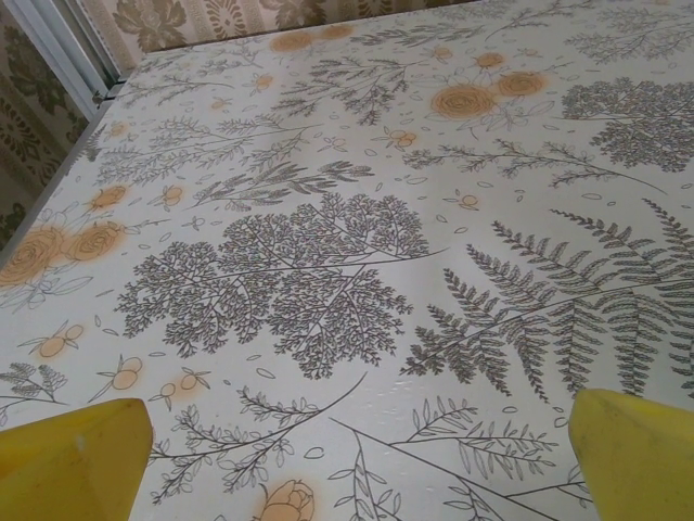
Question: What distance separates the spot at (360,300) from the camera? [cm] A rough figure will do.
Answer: 19 cm

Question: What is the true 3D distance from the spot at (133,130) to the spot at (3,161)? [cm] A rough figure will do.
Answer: 11 cm

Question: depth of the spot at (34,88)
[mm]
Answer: 364 mm

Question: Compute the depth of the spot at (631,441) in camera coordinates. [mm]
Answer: 74 mm

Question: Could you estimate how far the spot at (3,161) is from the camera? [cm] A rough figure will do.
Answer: 32 cm

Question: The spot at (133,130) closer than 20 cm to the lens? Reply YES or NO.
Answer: NO

